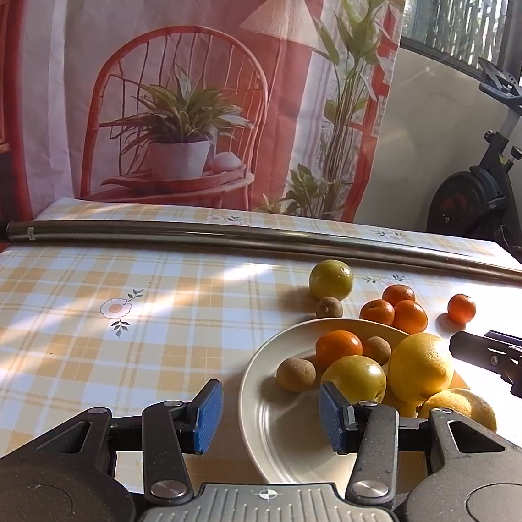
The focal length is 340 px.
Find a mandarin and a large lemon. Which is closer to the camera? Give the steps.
Mandarin: pixel (337, 348), depth ≈ 26.2 cm
Large lemon: pixel (425, 368), depth ≈ 23.3 cm
Depths: 23.3 < 26.2
Closer to the camera: large lemon
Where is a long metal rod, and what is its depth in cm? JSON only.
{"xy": [229, 235], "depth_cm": 41.0}
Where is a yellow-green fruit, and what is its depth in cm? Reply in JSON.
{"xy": [354, 377], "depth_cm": 22.0}
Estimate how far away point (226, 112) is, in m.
0.649
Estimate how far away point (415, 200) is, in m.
1.497
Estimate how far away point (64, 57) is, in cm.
37.7
